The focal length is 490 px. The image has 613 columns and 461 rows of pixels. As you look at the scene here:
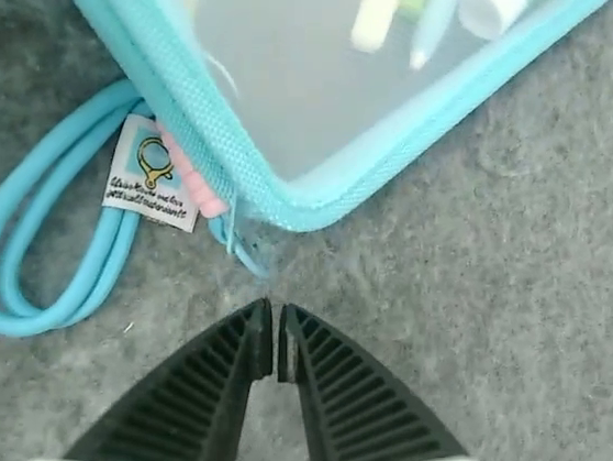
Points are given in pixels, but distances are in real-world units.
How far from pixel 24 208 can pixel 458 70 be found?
15.2 centimetres

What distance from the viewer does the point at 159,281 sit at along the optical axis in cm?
16.3

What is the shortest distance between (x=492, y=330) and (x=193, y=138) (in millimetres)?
144

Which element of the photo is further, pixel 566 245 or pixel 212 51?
pixel 566 245

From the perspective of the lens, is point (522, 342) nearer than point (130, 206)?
No

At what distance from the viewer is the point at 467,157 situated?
0.629 ft

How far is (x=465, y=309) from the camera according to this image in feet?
0.65

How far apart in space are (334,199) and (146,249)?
0.208ft

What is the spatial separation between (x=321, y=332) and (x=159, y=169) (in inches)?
3.08

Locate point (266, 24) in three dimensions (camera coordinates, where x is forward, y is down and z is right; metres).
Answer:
(0.165, -0.068, -0.013)

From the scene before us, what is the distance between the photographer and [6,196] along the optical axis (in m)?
0.14

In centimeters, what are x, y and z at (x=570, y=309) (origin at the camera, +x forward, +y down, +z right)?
(21.4, 3.4, 11.5)

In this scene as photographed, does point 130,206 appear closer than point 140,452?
No

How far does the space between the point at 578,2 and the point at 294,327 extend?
0.557 feet

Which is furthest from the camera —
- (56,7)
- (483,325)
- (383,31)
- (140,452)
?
(483,325)

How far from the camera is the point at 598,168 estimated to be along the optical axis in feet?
0.69

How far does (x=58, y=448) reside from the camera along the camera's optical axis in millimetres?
160

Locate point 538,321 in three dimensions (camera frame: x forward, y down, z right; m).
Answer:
(0.209, 0.039, 0.099)

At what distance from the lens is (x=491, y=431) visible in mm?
208

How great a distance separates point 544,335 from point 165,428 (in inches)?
7.04

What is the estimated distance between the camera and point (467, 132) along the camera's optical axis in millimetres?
191

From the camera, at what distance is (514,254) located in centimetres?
20.2

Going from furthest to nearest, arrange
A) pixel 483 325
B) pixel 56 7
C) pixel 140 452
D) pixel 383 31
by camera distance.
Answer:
pixel 483 325, pixel 383 31, pixel 56 7, pixel 140 452
